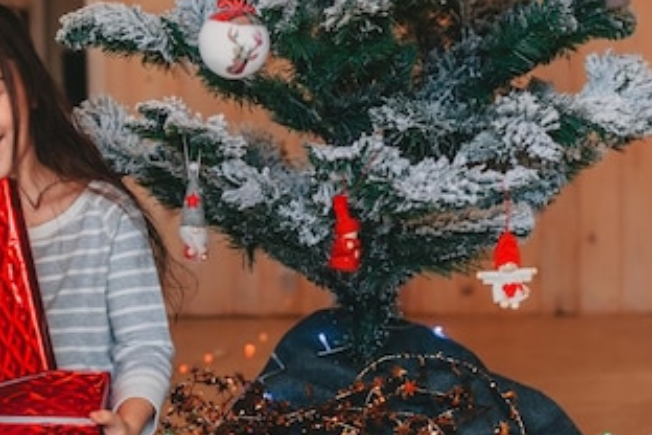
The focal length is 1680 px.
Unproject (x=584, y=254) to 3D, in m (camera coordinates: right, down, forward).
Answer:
(0.68, 0.10, 4.45)

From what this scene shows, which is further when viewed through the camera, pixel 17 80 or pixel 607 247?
pixel 607 247

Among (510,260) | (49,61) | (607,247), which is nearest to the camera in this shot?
(510,260)

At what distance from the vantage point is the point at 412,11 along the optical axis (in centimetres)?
238

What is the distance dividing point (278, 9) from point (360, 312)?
1.72 ft

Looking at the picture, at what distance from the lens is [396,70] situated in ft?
7.89

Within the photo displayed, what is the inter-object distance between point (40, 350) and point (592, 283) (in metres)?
2.72

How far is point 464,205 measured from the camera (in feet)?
7.51

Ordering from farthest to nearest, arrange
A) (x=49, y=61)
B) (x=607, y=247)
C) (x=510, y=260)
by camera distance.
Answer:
(x=49, y=61) → (x=607, y=247) → (x=510, y=260)

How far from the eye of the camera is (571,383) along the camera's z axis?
11.4ft

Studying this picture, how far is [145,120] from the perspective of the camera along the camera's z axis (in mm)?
2403

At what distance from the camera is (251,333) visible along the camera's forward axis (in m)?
4.16

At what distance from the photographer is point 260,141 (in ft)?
8.24

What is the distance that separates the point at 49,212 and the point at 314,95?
426mm

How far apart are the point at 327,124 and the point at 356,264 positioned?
292 millimetres

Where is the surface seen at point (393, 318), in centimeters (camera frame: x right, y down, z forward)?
(10, 16, 257)

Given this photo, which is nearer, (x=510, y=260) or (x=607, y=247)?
(x=510, y=260)

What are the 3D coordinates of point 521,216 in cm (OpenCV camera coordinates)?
(27, 0, 236)

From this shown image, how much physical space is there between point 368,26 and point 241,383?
0.67 meters

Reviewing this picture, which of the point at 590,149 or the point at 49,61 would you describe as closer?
the point at 590,149

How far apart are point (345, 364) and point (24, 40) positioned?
2.26 feet

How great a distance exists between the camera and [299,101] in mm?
2442

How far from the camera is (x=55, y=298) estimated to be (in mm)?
2240
